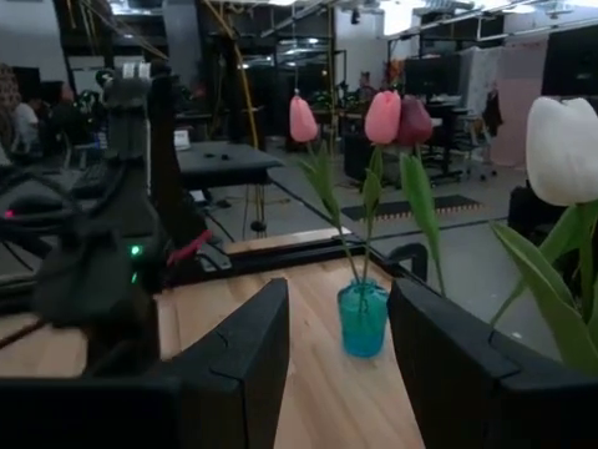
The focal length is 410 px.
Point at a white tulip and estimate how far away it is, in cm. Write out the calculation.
Pixel: (571, 155)
Opposite edges: (573, 100), (573, 203)
Size in pixels = 203 − 100 = 103 px
Physical size ≈ 4.2 cm
Depth = focal length × physical size ÷ size in pixels = 410 × 4.2 ÷ 103 = 16.7 cm
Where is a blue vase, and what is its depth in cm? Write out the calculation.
Pixel: (364, 297)
Opposite edges: (363, 282), (363, 357)
Size in pixels = 357 − 282 = 75 px
Physical size ≈ 9.9 cm
Depth = focal length × physical size ÷ size in pixels = 410 × 9.9 ÷ 75 = 54.1 cm
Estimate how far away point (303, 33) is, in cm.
537.7
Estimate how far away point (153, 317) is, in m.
0.344
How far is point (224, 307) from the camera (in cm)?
65.9
